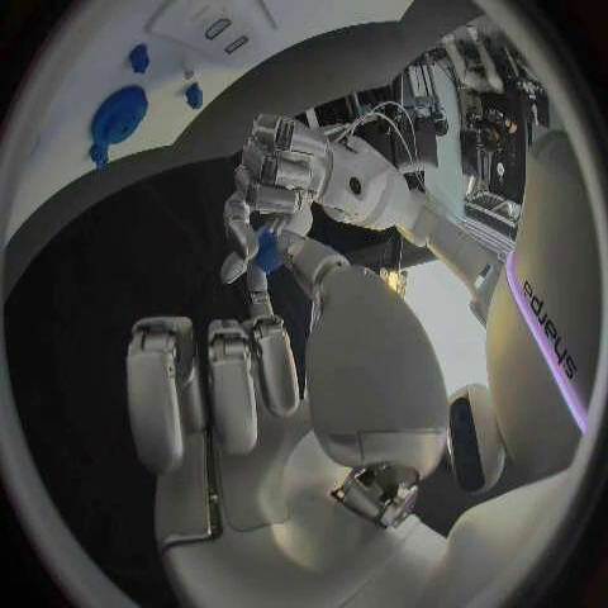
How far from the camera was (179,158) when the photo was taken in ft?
0.92

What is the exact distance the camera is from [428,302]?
6.087ft

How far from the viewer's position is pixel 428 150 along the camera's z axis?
825 millimetres

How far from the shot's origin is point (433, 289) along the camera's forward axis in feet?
6.08

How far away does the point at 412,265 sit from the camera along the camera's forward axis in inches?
80.13

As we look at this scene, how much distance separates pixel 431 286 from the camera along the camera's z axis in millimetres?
1875

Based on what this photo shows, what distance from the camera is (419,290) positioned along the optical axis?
193.7 cm

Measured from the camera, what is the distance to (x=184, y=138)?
22.0 cm

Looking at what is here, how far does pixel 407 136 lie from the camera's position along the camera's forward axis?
864 millimetres
